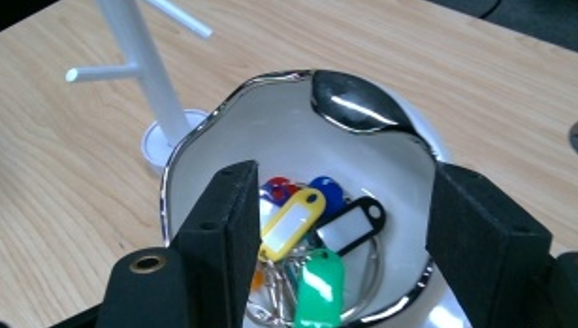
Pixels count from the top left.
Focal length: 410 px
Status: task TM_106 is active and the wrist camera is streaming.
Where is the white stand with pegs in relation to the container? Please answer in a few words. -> Next to the container, on the table
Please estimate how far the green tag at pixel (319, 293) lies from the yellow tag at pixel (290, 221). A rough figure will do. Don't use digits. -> Four centimetres.
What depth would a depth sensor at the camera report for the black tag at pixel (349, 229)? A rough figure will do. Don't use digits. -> Twenty-one centimetres.
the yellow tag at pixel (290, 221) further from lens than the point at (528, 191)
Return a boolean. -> False
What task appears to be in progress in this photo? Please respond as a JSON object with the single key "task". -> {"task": "picking up key tags from a container"}
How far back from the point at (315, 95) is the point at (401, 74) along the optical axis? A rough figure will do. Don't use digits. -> Eighteen centimetres.
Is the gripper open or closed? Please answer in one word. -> Open
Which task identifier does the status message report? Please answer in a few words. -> TM_106
